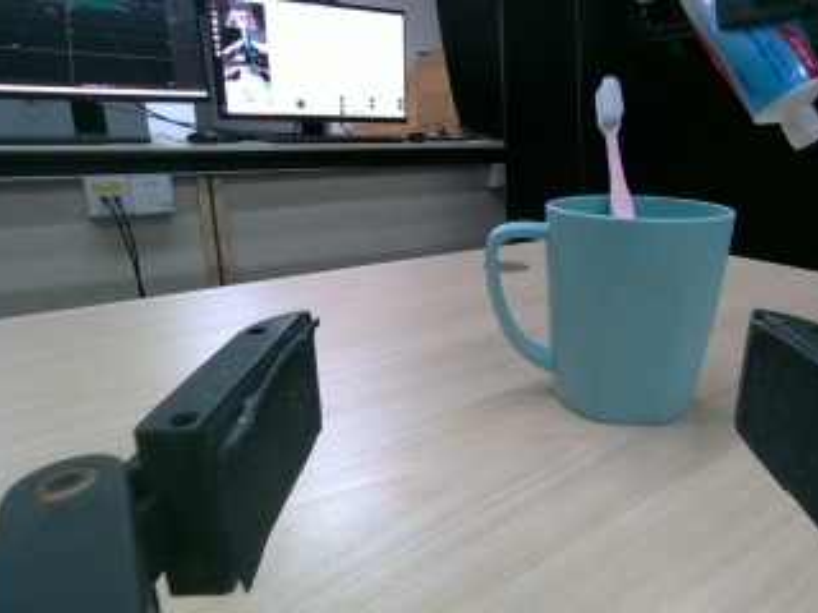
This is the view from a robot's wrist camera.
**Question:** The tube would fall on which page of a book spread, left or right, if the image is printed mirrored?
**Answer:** left

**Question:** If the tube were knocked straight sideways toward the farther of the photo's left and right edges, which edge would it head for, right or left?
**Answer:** left

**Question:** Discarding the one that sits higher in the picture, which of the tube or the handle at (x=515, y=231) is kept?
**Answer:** the handle

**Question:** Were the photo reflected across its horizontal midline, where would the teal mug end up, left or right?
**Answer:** right

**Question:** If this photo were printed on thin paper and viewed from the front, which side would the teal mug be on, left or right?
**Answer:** right

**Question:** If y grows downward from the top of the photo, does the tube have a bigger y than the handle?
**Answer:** no

